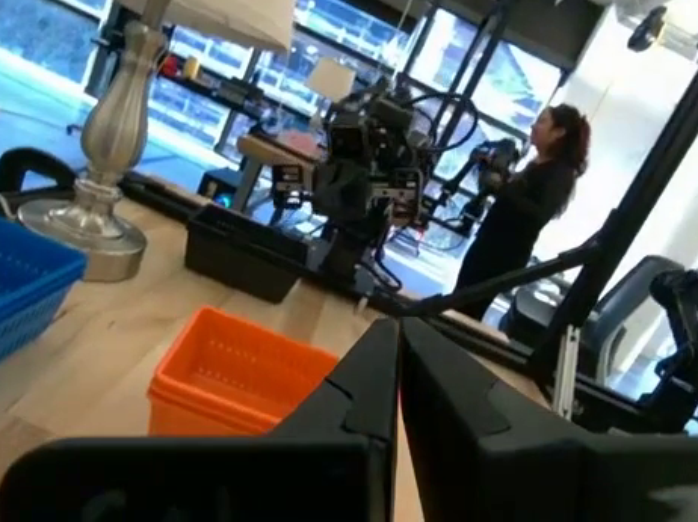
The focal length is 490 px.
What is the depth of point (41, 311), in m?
0.344
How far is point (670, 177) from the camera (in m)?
0.716
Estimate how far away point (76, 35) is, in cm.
440.4
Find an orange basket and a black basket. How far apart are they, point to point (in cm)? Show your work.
Orange basket: pixel (236, 373), depth ≈ 38.8 cm
Black basket: pixel (240, 252), depth ≈ 60.9 cm
Offset across the image ≈ 10.7 cm
Depth offset = 60.9 - 38.8 = 22.1 cm
Total distance = √(offset across the image² + depth offset²) = √(10.7² + 22.1²) = 24.6 cm
